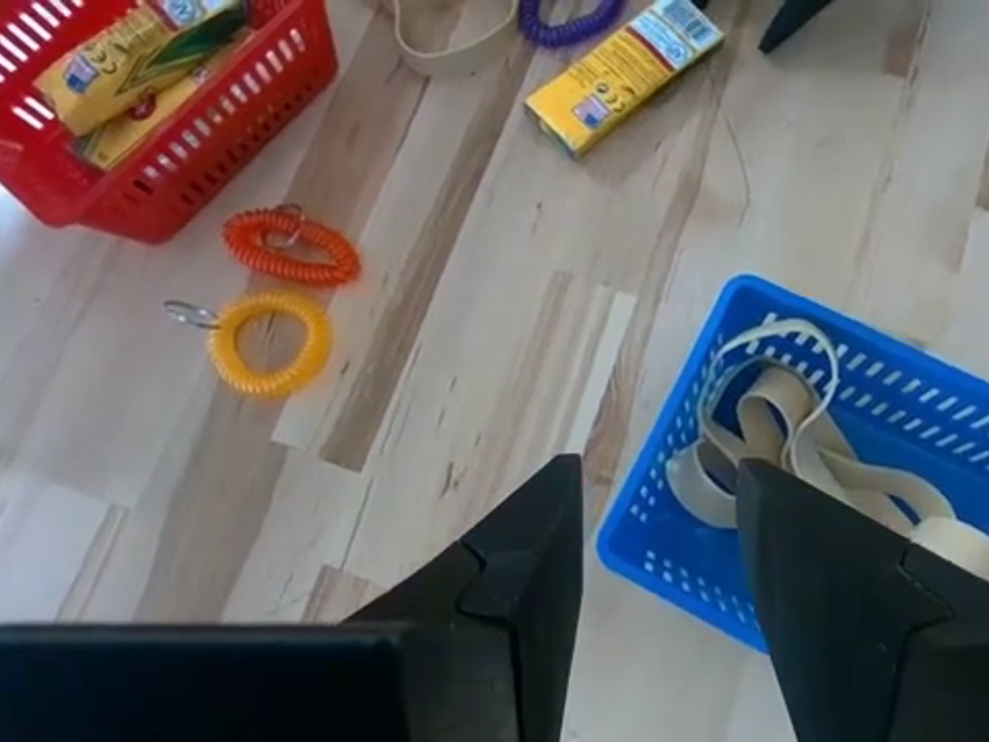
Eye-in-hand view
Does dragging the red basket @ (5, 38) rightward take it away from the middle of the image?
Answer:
No.
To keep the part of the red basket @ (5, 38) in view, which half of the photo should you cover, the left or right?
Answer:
Right.
